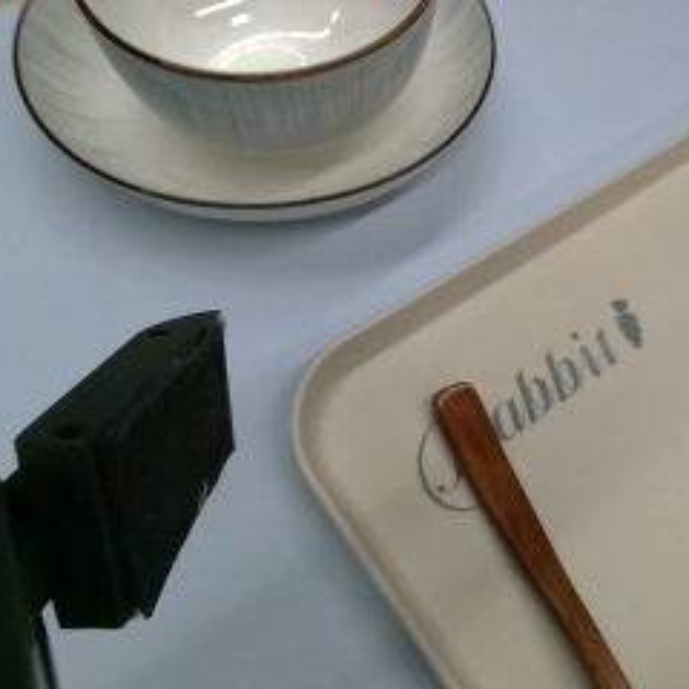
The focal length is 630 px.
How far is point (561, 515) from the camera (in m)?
0.19
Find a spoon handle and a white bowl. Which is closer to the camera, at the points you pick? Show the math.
Spoon handle: pixel (460, 409), depth ≈ 20.1 cm
White bowl: pixel (231, 87), depth ≈ 17.2 cm
Comparison: 17.2 < 20.1
Closer: white bowl
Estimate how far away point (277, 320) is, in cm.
21.6
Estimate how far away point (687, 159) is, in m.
0.26
